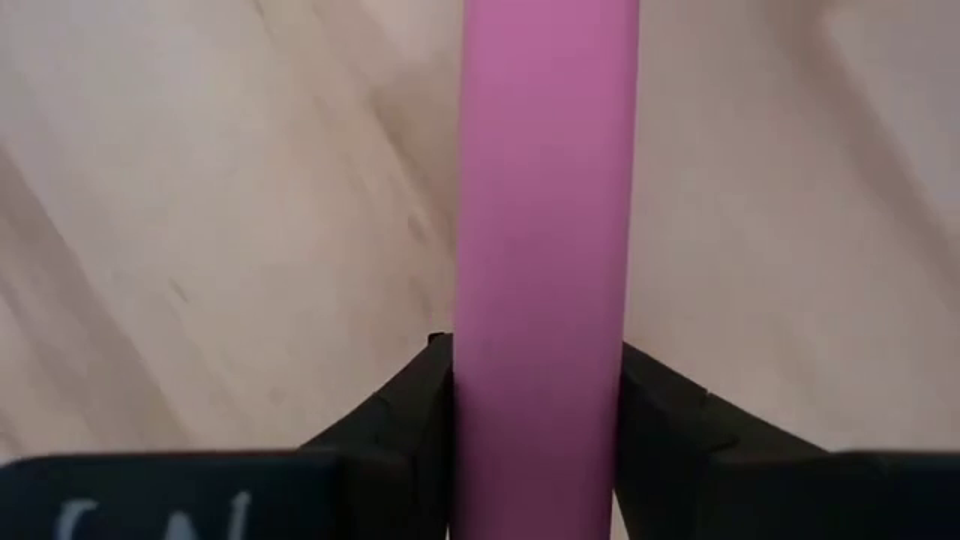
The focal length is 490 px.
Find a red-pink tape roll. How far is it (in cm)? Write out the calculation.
Pixel: (548, 47)
Endpoints: (458, 266), (624, 273)
Span in pixels = √((624 − 458)² + (273 − 266)²) = 166 px
True span ≈ 2.9 cm
Distance = focal length × true span / span in pixels = 490 × 2.9 / 166 = 8.6 cm
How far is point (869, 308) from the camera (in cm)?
16.3
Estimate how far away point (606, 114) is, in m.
0.084
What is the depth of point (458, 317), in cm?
8.4
